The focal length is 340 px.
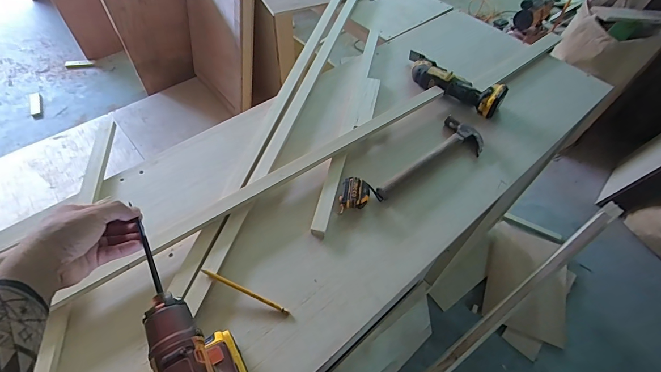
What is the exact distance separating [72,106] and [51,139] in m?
0.35

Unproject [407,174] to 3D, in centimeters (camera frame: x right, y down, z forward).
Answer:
(17.4, -2.5, 76.7)

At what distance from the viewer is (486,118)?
0.91 m

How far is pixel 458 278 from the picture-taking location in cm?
154.5

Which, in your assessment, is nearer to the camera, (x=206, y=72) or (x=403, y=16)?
(x=403, y=16)

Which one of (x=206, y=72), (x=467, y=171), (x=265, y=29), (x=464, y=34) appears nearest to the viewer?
(x=467, y=171)

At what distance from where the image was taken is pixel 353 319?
607 millimetres

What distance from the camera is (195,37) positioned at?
2014mm

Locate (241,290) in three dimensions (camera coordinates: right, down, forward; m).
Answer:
(-0.158, 0.186, 0.605)

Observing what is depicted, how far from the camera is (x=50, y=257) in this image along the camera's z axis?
35.8 cm

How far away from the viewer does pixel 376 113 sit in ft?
2.92

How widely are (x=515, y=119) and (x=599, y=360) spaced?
1.19 meters

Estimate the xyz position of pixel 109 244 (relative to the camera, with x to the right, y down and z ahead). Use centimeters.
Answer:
(-28.9, 7.7, 44.3)

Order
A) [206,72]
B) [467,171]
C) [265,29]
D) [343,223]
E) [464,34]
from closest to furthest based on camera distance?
[343,223] → [467,171] → [464,34] → [265,29] → [206,72]

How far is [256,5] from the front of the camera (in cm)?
152.4

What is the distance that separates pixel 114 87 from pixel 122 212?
2170 millimetres

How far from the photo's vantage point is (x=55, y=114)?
2.07 m

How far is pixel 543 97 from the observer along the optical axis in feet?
3.29

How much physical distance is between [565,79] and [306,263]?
0.92 m

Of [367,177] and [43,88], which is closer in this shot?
[367,177]

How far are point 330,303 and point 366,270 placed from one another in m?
0.10

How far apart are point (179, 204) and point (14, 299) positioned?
1.408 ft

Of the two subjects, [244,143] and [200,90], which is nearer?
[244,143]
